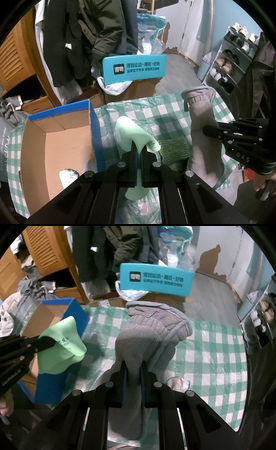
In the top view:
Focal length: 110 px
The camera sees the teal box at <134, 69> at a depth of 48.6 centimetres.
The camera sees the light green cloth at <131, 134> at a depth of 12.8 centimetres.
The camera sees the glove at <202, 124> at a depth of 15.7 centimetres.
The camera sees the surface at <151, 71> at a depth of 52.8 centimetres.
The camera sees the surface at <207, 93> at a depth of 17.0 centimetres.
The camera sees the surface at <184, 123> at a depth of 36.0 centimetres.
